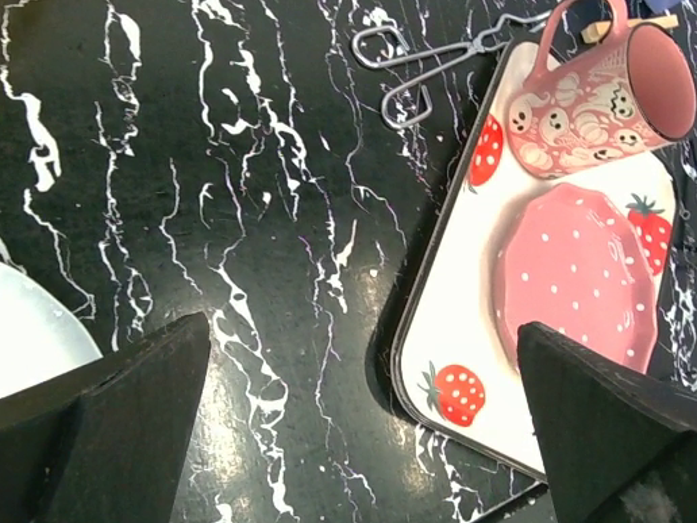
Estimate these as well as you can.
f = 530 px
(1) Suppose I mirror this picture across its vertical axis. Would the metal scissors then appear on the left or right?
Solution: left
(2) Which side of the pink mug, right or left in the camera view, faces away from the metal scissors?
Solution: right
(3) To put the strawberry tray at (455, 377) at the image centre by turning the camera, should the camera turn right or left?
Solution: right
(4) If I poke the pink mug on its right side, will it slide toward the centre of the photo?
Solution: yes
